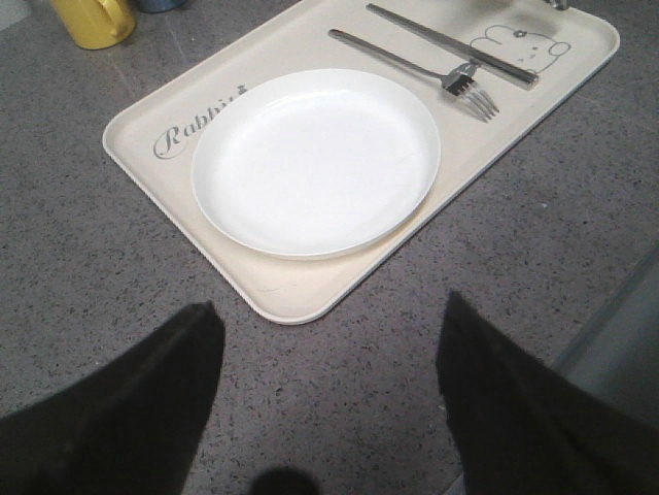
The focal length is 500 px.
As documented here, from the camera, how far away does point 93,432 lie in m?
0.07

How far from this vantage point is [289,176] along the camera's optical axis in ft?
1.25

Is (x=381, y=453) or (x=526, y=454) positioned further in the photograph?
(x=381, y=453)

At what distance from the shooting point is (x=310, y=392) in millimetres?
291

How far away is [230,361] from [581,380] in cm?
19.9

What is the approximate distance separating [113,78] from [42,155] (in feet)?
0.34

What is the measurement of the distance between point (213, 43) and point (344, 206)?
256 millimetres

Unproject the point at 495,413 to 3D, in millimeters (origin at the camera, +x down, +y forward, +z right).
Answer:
(33, 89, 29)

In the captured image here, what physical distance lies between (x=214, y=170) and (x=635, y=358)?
30.0cm

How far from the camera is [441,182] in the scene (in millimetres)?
363

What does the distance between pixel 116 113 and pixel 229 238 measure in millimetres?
194

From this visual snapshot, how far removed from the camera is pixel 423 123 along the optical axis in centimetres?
37.9

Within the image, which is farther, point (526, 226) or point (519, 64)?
point (519, 64)

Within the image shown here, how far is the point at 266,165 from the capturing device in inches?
15.37

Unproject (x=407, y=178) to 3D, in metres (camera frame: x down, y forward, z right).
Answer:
(-0.033, 0.363, 0.055)

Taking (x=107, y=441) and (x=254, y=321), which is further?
(x=254, y=321)

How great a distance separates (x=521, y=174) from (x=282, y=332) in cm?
20.1

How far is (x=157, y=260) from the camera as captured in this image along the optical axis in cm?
35.8

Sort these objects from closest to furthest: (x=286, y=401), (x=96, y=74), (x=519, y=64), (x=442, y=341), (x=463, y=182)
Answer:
1. (x=442, y=341)
2. (x=286, y=401)
3. (x=463, y=182)
4. (x=519, y=64)
5. (x=96, y=74)

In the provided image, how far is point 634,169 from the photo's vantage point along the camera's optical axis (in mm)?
351

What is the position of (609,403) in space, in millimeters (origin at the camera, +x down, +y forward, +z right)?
(94, 267, 146)

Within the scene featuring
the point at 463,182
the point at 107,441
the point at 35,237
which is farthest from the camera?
the point at 35,237

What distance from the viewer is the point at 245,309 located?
326 millimetres
